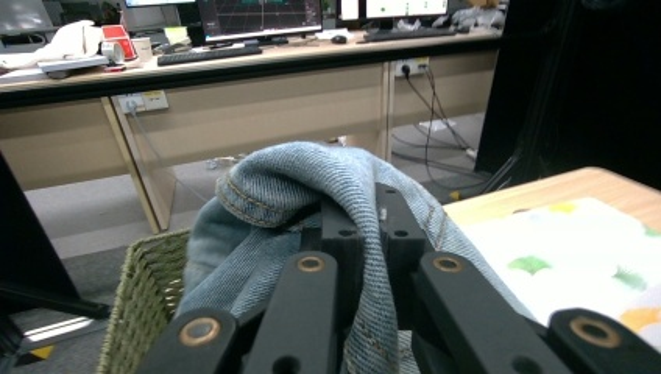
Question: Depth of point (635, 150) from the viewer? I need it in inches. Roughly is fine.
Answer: approximately 44 in

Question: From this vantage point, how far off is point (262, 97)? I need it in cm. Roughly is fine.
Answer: approximately 149 cm

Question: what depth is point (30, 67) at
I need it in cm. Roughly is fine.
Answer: approximately 124 cm

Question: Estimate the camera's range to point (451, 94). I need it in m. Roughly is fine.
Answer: approximately 1.75 m

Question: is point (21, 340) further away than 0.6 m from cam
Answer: yes

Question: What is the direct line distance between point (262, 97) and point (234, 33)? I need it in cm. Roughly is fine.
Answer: approximately 45 cm

